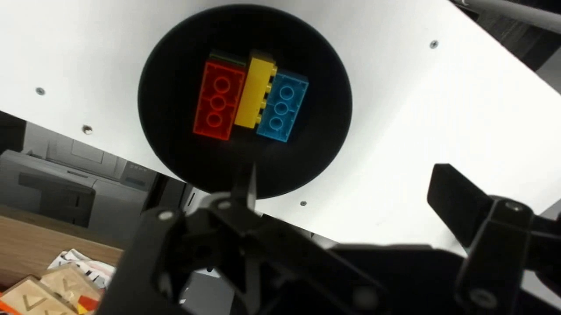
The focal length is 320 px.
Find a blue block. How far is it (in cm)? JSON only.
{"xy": [285, 97], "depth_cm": 29.5}
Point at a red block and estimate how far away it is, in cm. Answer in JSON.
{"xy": [225, 75], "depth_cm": 26.6}
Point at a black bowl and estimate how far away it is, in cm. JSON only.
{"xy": [232, 29], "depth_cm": 27.7}
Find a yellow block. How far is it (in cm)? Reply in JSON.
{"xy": [261, 70], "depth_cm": 27.2}
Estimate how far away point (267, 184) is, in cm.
30.9
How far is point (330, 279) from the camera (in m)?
0.072
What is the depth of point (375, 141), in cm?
36.2
